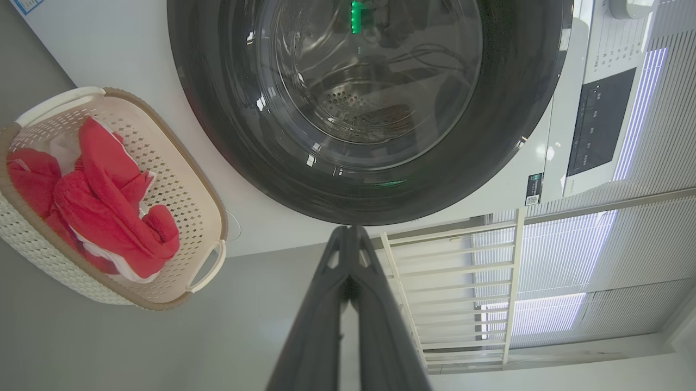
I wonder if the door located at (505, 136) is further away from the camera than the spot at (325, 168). nope
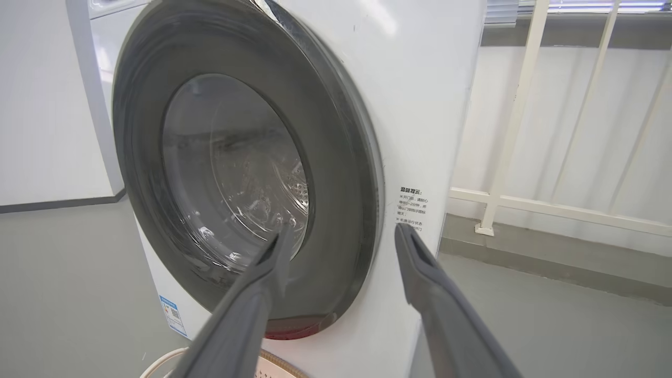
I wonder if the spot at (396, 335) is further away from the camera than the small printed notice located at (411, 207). yep
